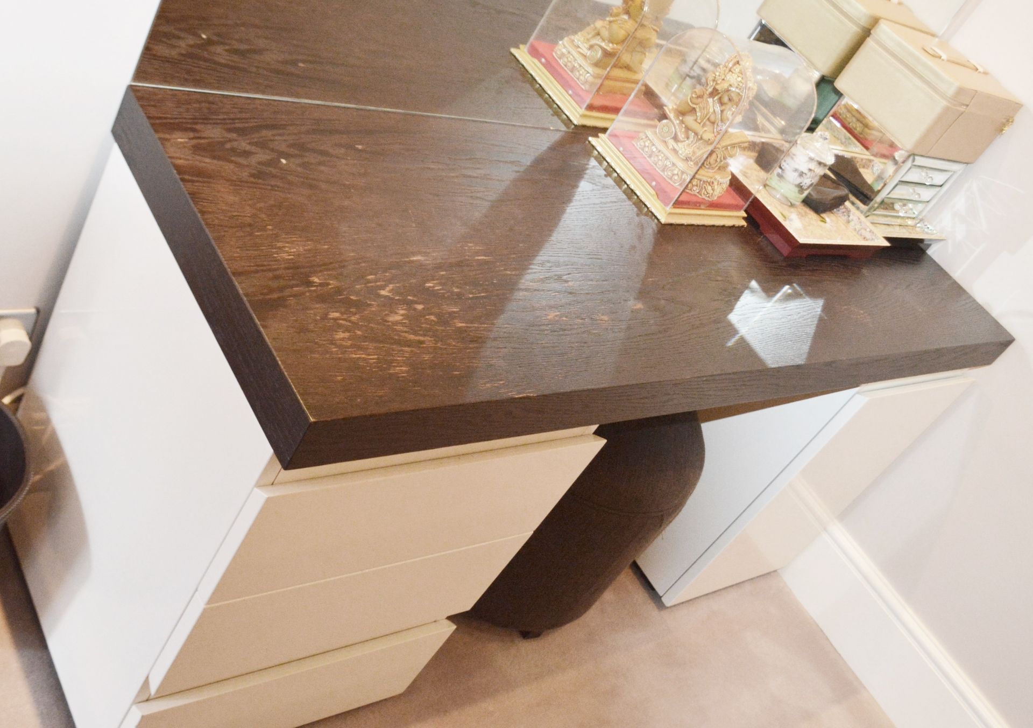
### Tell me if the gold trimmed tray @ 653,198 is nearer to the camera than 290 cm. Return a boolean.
true

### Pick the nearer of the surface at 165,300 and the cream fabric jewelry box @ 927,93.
surface at 165,300

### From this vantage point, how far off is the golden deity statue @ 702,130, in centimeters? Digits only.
134.0

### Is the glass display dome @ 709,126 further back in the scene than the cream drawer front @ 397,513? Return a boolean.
true

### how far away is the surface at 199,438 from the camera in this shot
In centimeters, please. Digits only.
105.1

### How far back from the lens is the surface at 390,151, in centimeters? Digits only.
119.8

